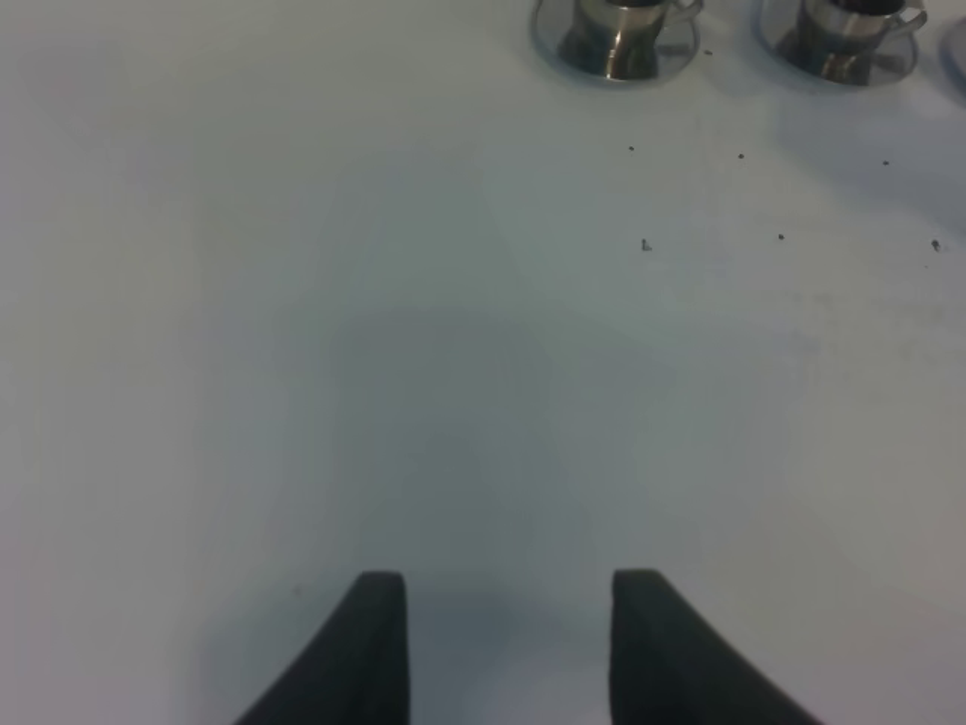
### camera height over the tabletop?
12.5 inches

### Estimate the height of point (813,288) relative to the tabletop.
0.0 inches

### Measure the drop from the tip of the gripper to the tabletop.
7.8 inches

